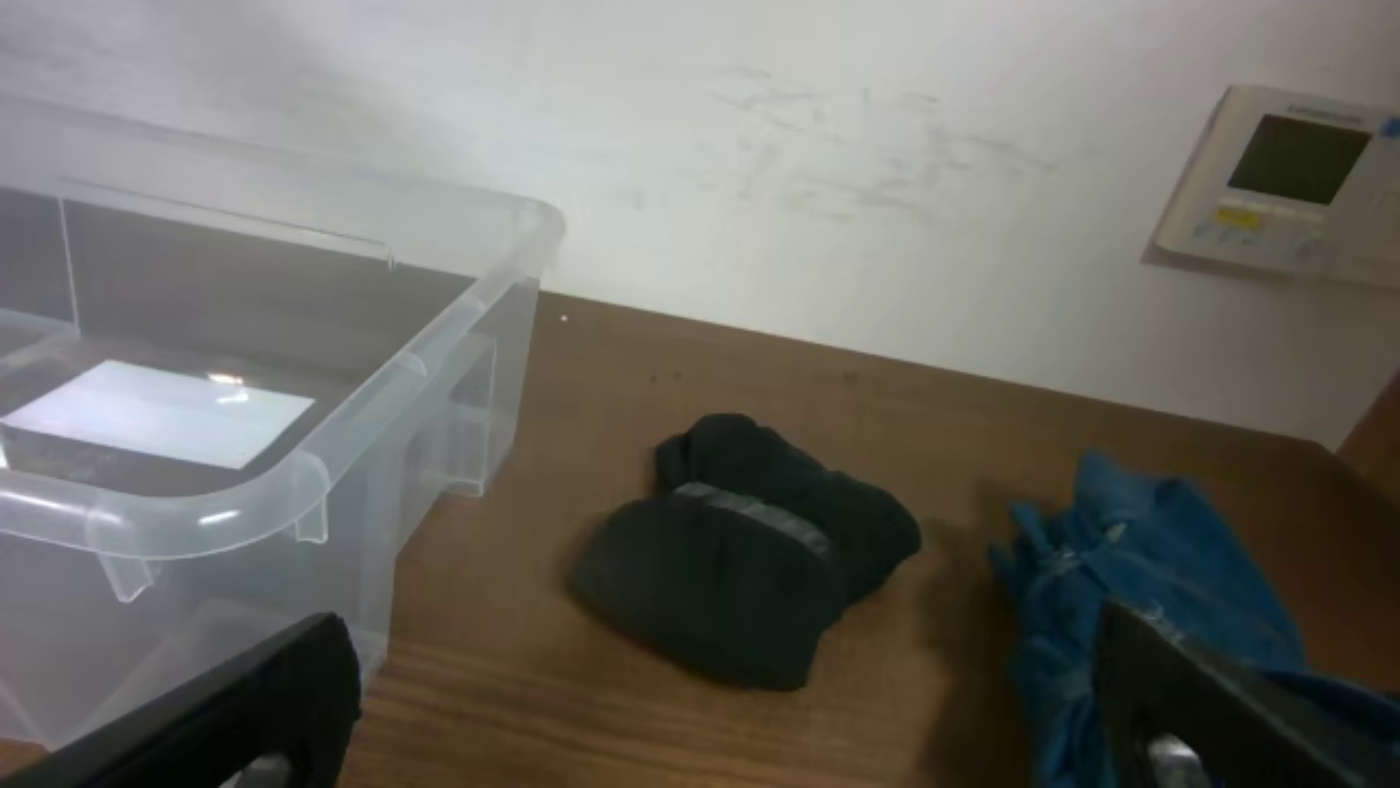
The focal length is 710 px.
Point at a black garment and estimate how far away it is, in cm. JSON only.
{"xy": [712, 581], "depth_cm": 29.6}
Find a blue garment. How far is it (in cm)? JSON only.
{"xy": [1140, 546], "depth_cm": 34.5}
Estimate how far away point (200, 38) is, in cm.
55.7
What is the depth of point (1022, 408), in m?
0.61
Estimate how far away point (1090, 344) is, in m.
0.63
